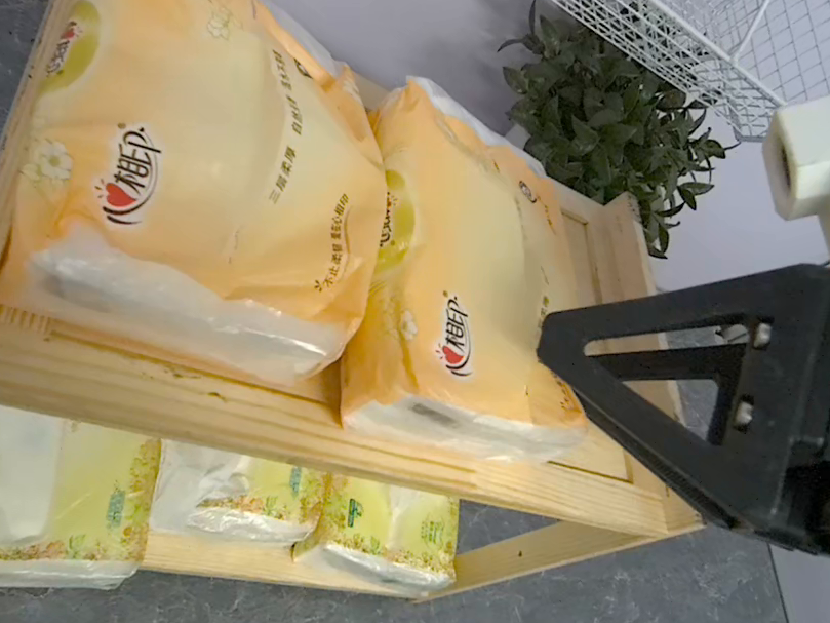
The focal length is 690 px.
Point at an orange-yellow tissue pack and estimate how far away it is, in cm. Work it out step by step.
Location: (198, 180)
Edge pixels: (35, 107), (384, 200)
Size in pixels = sqrt((384 - 35)^2 + (200 - 107)^2) = 361 px
Real size: about 10.6 cm
Depth = focal length * real size / size in pixels = 690 * 10.6 / 361 = 20.3 cm
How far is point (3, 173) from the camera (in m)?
0.196
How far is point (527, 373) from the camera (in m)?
0.247
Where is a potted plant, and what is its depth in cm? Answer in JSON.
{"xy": [615, 128], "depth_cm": 49.1}
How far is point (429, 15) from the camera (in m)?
0.569
